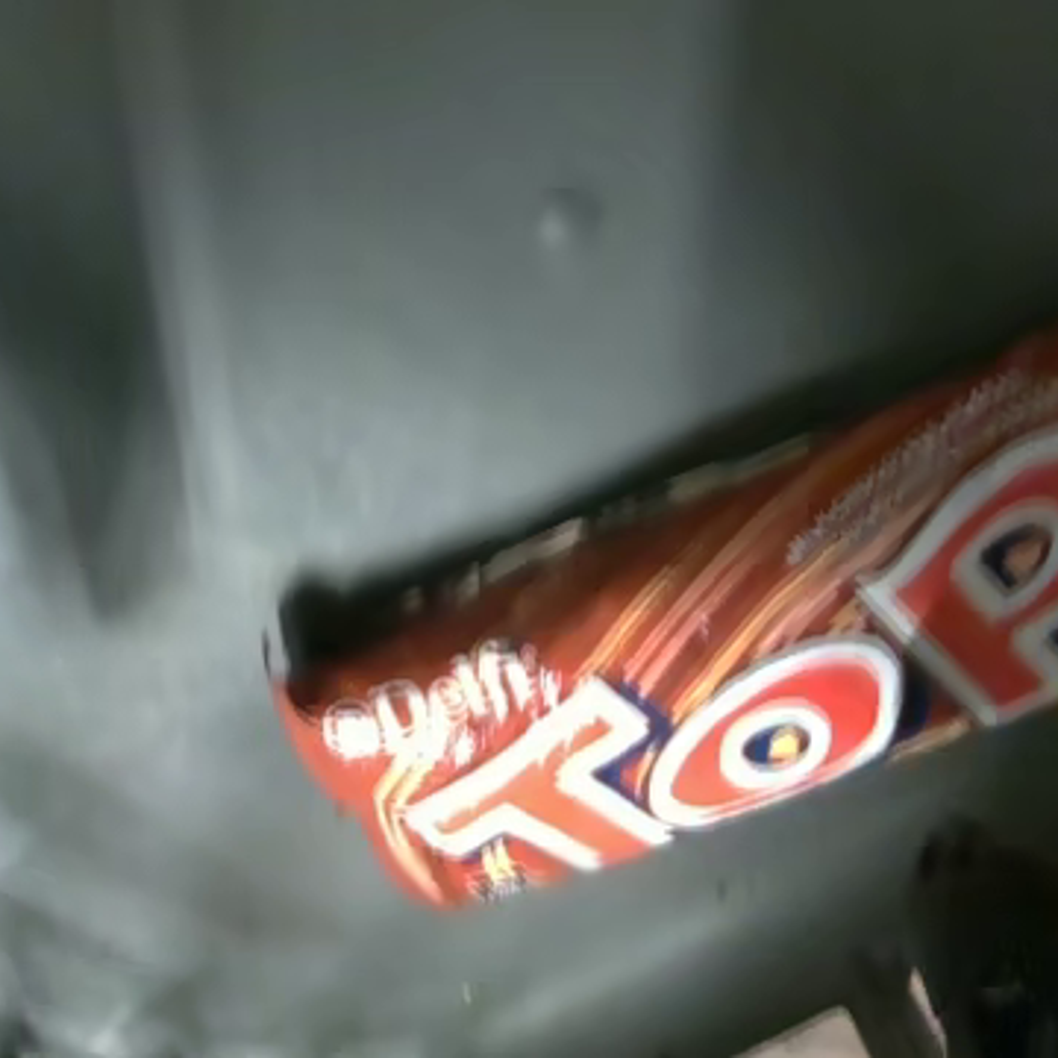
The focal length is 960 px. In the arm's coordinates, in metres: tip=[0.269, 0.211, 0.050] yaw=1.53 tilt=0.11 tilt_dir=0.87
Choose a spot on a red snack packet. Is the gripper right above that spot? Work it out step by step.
Red snack packet: at (865, 589)
Where the gripper would land: (418, 760)
Error right in the image ≈ 0.047 m
Error up in the image ≈ 0.021 m
Image right, in the arm's axes = (cos(yaw), sin(yaw)) = (cos(1.53), sin(1.53)) = (0.041, 0.999)
Image up, in the arm's axes = (-sin(yaw), cos(yaw)) = (-0.999, 0.041)
Move = error right × image right + error up × image up = 0.047 × (0.041, 0.999) + 0.021 × (-0.999, 0.041) = (-0.019, 0.048) m
Target = tip + move = (0.269, 0.211) + (-0.019, 0.048) = (0.250, 0.259) m
Distance to move = √((-0.019)² + 0.048²) = 0.052 m
Lined up (within 0.02 m)? 0.052 ≥ 0.02, so no
